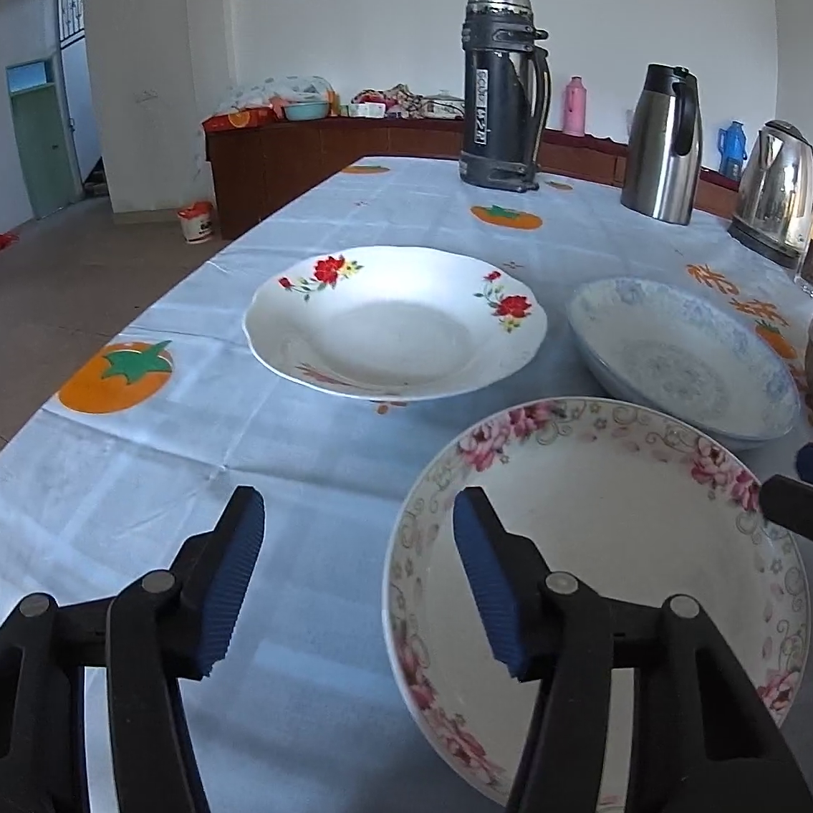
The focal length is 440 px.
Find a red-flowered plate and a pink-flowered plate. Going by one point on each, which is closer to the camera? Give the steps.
Red-flowered plate: at (385, 324), depth ≈ 28.6 cm
Pink-flowered plate: at (623, 495), depth ≈ 16.4 cm
Comparison: 16.4 < 28.6
Closer: pink-flowered plate
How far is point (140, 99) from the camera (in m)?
2.683
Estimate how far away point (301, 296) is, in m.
0.289
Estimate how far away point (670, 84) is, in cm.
41.2
